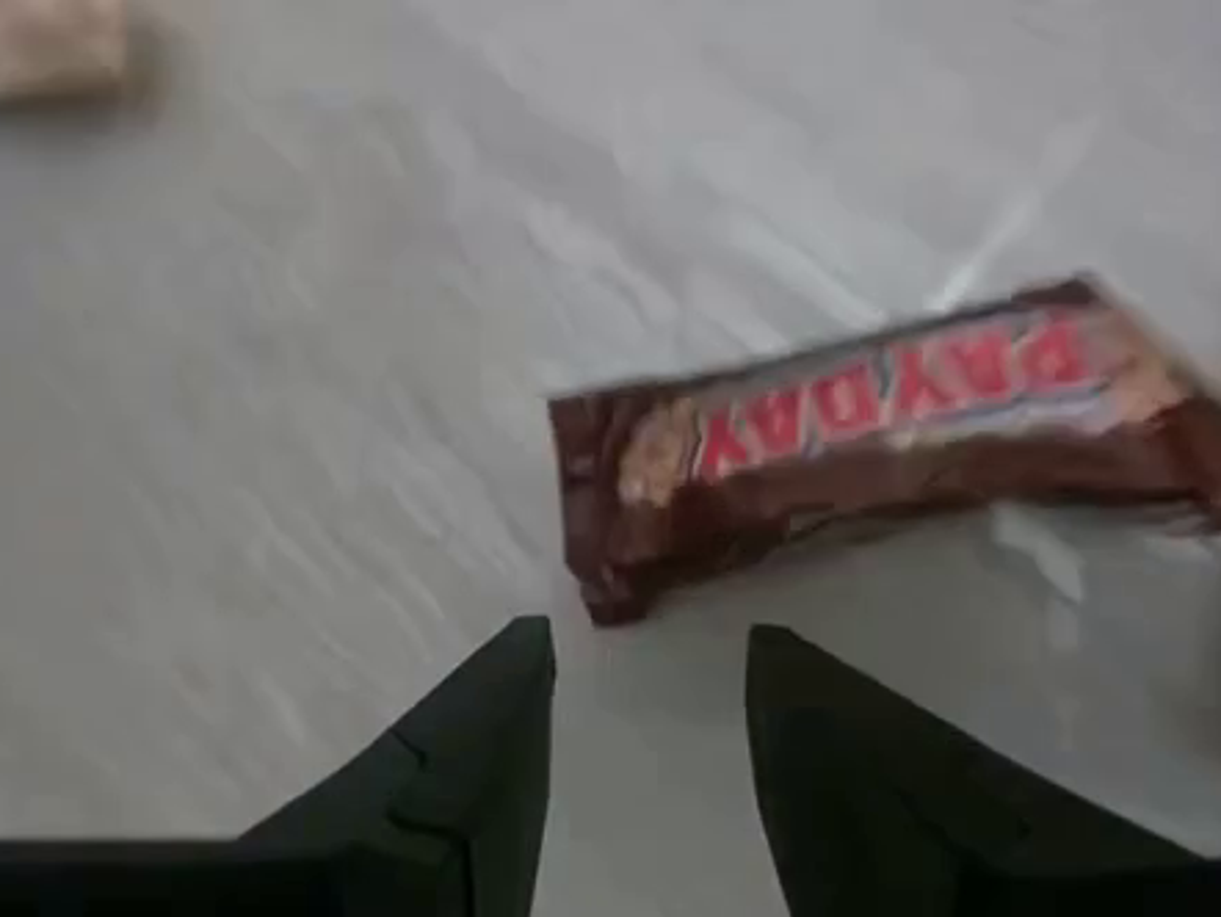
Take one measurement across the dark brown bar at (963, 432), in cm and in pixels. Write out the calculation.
Physical span ≈ 9.6 cm
Edge pixels: (561, 498), (1207, 393)
Span in pixels = √((1207 − 561)² + (498 − 393)²) = 654 px
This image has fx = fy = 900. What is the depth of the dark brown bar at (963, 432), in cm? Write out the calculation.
Depth = focal length × physical span / span in pixels = 900 × 9.6 / 654 = 13.2 cm
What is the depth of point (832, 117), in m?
0.152
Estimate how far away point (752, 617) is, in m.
0.157
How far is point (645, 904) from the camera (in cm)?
16.4
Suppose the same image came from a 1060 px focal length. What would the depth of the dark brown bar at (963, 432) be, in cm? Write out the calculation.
Depth = focal length × physical span / span in pixels = 1060 × 9.6 / 654 = 15.6 cm
